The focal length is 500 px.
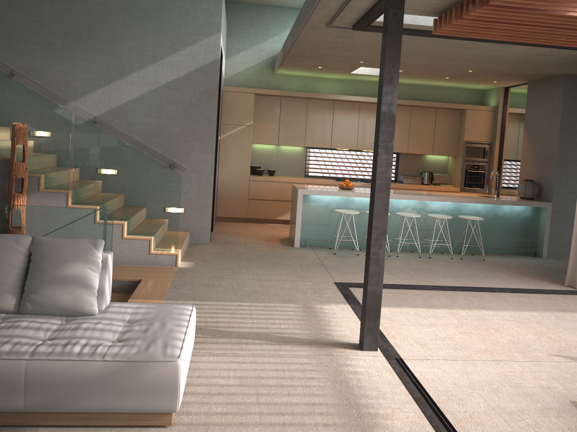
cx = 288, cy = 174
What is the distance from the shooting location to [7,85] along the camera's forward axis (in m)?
5.77

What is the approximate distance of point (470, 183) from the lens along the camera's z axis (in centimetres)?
998

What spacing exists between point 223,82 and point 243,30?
110 cm

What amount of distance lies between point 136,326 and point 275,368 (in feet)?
3.43

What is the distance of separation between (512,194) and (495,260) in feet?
9.94

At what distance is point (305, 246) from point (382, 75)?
429 cm

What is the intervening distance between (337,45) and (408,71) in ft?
7.42

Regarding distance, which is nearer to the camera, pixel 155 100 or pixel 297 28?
pixel 297 28

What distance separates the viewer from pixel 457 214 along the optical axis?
802cm

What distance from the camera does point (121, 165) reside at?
5962 millimetres

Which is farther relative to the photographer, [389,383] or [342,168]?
[342,168]

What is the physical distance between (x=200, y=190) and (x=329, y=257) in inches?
84.1

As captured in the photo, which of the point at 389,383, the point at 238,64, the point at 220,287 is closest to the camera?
the point at 389,383

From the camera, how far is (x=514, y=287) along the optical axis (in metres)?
6.12

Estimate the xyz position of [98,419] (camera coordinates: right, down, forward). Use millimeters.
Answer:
(-1018, 1317, 2666)

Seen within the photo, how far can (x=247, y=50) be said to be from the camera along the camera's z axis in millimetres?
9936

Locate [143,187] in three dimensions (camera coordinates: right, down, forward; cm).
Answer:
(-174, 16, 601)

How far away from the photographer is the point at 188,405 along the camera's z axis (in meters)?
2.95

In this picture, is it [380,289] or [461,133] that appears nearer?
[380,289]

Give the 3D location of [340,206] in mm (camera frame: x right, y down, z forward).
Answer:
(808, 501, 7805)

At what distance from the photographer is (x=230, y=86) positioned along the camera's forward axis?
9951mm

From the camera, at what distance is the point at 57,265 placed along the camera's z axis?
321 centimetres

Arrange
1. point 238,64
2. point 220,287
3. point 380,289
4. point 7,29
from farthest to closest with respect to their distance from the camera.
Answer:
1. point 238,64
2. point 7,29
3. point 220,287
4. point 380,289
